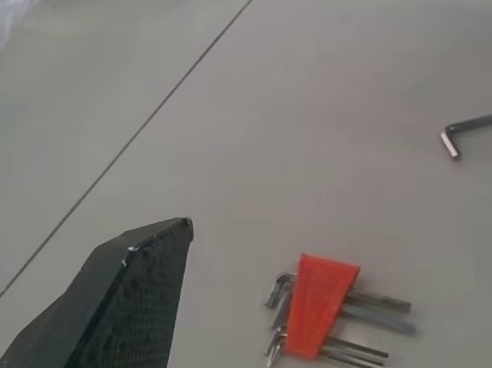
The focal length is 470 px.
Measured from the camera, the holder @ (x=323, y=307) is 21.6 centimetres away.
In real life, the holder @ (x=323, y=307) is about 4.8 centimetres long.
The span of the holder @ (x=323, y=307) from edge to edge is 2.2 centimetres.
